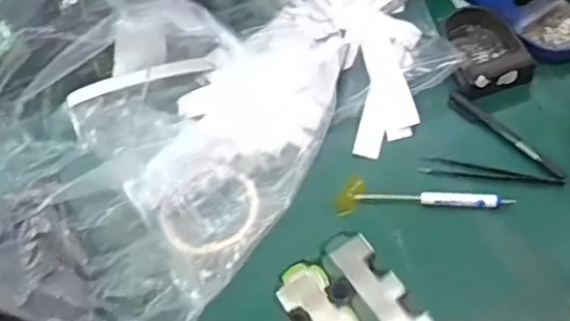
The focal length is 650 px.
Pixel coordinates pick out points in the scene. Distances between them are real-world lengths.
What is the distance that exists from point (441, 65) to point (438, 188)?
127 mm

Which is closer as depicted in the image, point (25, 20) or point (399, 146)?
point (399, 146)

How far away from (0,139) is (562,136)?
533 mm

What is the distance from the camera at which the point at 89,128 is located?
25.77 inches

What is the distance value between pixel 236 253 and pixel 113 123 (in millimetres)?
203

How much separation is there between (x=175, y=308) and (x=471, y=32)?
424 millimetres

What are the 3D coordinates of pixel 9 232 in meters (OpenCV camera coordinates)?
(-0.210, 0.054, 0.526)

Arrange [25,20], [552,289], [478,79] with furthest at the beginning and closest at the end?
[25,20], [478,79], [552,289]

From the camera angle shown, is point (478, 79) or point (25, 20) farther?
point (25, 20)

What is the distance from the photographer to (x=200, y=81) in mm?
698

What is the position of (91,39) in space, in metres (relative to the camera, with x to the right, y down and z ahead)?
(-0.184, -0.116, 0.629)

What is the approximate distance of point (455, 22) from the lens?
712mm

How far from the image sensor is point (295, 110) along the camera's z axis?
645 mm

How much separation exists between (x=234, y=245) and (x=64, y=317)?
137mm

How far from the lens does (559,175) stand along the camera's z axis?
594 millimetres

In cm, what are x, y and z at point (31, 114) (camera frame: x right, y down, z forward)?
(-25.2, -4.8, 67.1)

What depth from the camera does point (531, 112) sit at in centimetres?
63.1

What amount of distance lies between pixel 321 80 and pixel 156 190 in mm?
199

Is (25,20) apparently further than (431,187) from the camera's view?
Yes

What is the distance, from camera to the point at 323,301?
0.429m

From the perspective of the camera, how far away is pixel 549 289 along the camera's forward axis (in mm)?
551

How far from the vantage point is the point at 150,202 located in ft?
1.890

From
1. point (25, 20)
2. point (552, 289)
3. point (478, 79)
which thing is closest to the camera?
point (552, 289)
